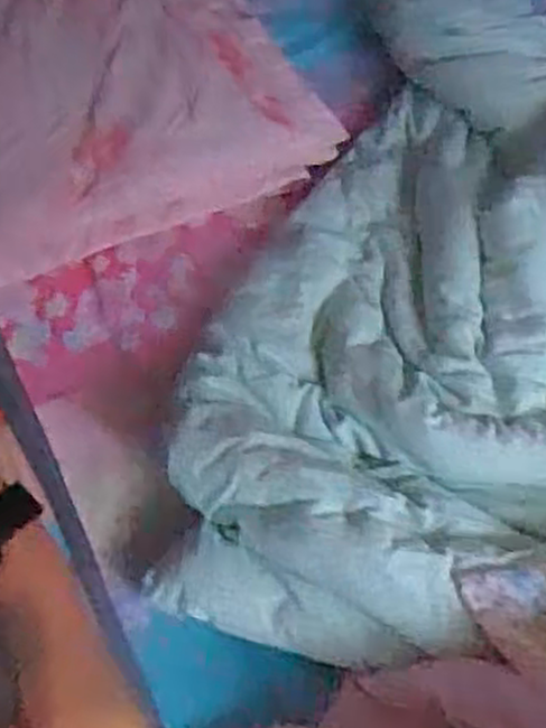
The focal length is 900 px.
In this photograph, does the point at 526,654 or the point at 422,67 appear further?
the point at 422,67

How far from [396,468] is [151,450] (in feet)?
0.785

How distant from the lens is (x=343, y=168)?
1.093m

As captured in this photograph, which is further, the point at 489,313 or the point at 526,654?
the point at 489,313

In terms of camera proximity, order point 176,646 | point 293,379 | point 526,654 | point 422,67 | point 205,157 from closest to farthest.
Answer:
1. point 526,654
2. point 176,646
3. point 293,379
4. point 205,157
5. point 422,67

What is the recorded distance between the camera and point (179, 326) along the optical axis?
3.276 feet

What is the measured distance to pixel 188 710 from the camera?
2.592 feet

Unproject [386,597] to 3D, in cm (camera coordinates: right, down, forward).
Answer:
(9.1, 18.9, 75.0)

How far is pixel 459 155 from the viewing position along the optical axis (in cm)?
103.7

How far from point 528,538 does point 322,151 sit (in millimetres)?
541

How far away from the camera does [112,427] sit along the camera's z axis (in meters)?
0.925

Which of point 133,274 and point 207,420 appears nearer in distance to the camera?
point 207,420

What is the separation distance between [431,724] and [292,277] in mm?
451

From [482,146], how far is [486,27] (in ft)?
0.633

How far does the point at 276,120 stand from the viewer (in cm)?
109.9

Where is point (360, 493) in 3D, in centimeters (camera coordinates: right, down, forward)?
(7.5, 11.1, 78.9)

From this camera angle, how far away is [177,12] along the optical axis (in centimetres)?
115.5

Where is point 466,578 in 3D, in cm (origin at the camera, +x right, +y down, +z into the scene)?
(15.4, 17.0, 73.8)

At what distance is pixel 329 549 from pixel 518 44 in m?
0.706

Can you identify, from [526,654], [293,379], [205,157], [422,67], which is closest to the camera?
[526,654]

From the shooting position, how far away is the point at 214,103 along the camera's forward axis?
111.3 cm

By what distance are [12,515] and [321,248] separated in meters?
0.645

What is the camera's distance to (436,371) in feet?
2.935
